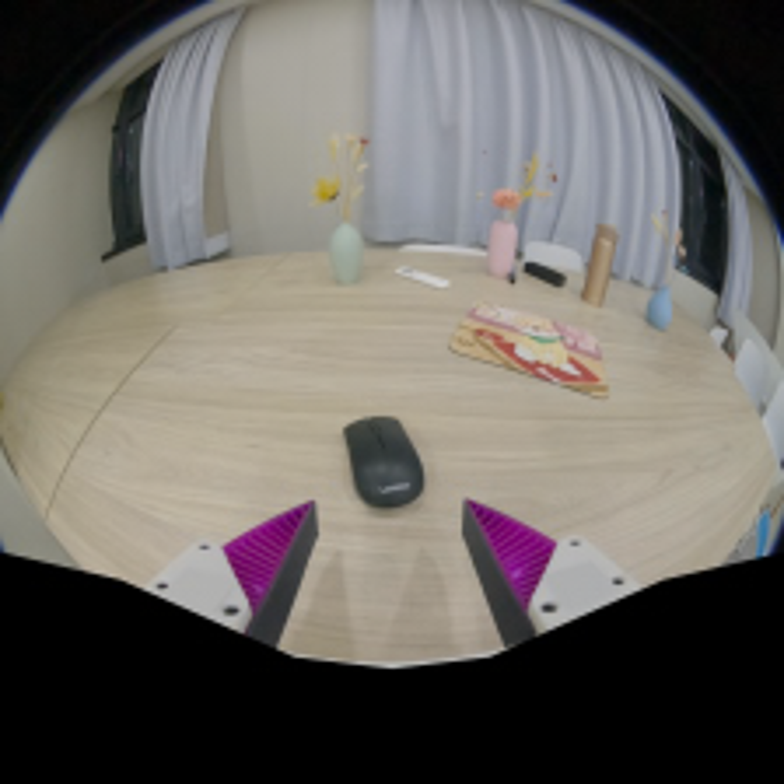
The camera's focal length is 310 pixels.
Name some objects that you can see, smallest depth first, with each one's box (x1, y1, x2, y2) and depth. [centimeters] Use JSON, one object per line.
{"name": "black computer mouse", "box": [343, 416, 424, 508], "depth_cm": 24.9}
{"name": "colorful placemat", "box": [452, 304, 609, 399], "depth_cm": 44.3}
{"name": "yellow flower", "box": [312, 178, 340, 203], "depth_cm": 49.4}
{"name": "pink flower", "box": [494, 189, 522, 210], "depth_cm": 55.5}
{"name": "green vase", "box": [329, 224, 364, 284], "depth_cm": 56.8}
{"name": "brown bottle", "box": [581, 224, 620, 308], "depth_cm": 59.0}
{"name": "pink vase", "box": [486, 214, 518, 280], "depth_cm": 64.4}
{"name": "white chair", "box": [525, 242, 584, 273], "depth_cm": 114.6}

